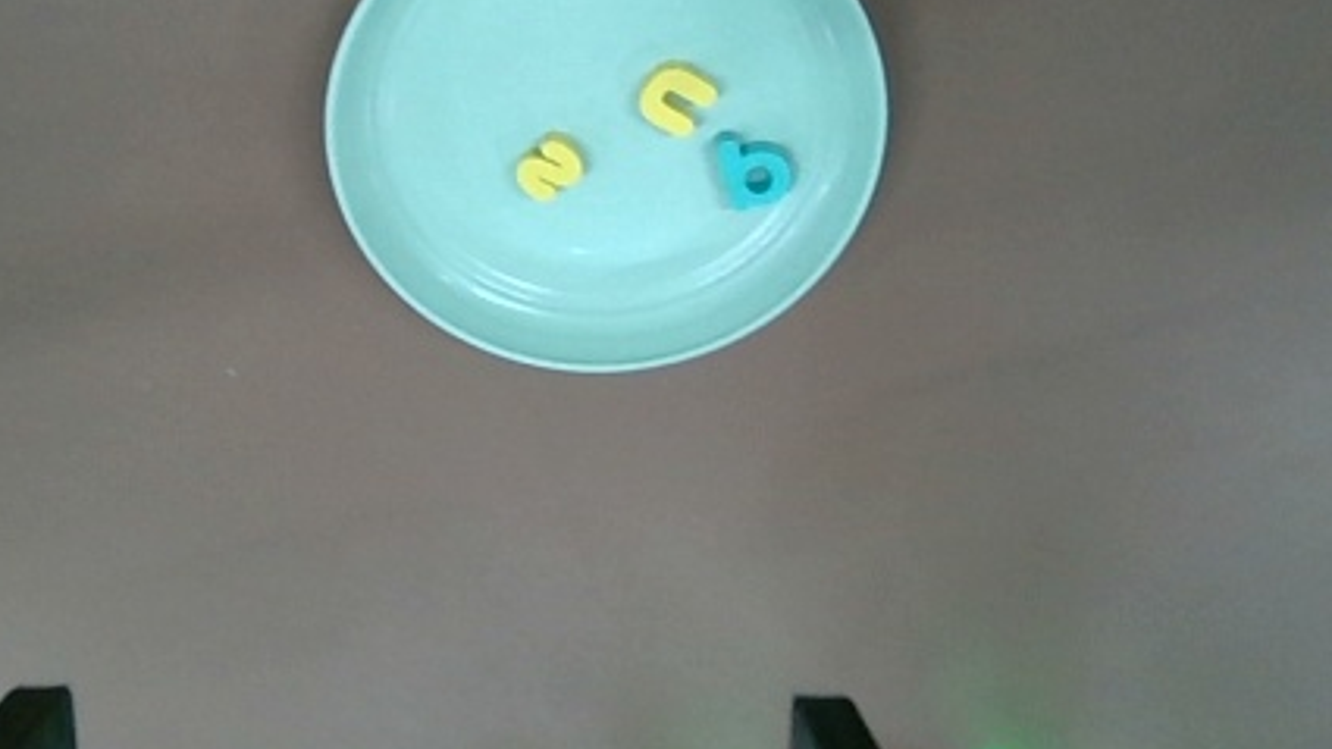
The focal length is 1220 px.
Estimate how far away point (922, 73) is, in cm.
43.7
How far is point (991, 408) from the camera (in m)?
0.52
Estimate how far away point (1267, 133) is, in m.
0.45
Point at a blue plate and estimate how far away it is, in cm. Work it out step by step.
Position in the image: (521, 23)
Endpoints: (327, 119), (885, 119)
Apparent size = 885 − 327 = 558 px
Physical size ≈ 19.6 cm
Depth = focal length × physical size / apparent size = 1220 × 19.6 / 558 = 42.9 cm
